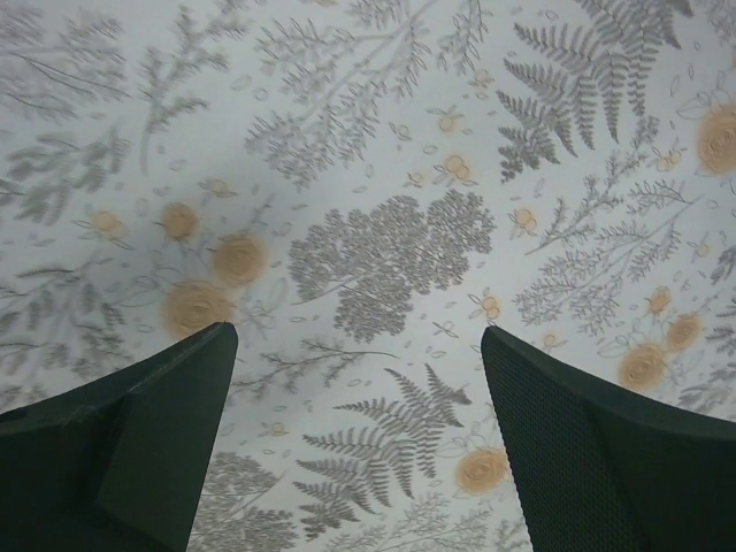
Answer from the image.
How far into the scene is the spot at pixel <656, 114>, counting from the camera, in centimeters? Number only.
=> 28.9
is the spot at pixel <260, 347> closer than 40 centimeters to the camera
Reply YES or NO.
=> YES.
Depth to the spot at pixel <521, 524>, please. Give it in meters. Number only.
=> 0.363
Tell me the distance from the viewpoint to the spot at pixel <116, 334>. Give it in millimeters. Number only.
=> 261
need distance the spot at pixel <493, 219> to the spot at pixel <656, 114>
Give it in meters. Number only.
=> 0.127
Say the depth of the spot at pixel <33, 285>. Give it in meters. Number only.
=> 0.246
